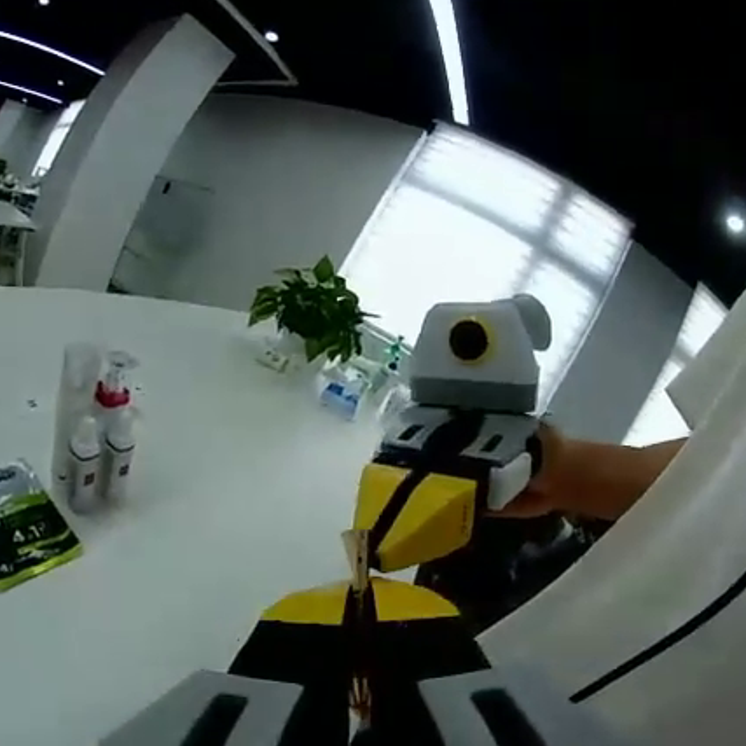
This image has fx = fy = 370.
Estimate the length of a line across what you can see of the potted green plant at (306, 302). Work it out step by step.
Real size: about 32.9 cm
Opposite edges: (276, 283), (360, 337)
Size in the image = sqrt((360 - 276)^2 + (337 - 283)^2) = 100 px
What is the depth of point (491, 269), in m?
2.247
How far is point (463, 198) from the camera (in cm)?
221.1
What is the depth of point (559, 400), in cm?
223.7
